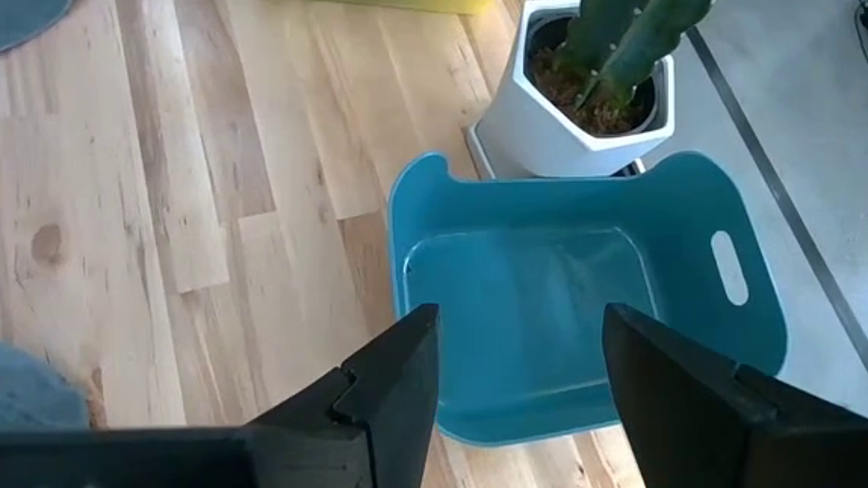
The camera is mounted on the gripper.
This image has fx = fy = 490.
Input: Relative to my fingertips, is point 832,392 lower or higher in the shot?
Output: lower
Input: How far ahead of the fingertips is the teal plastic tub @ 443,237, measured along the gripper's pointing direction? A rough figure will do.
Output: approx. 30 cm
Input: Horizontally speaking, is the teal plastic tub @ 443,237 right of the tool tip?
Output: no
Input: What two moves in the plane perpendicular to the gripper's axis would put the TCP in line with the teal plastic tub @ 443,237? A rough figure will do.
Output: 5 cm left and 9 cm down
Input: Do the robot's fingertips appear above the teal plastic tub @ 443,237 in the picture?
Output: no
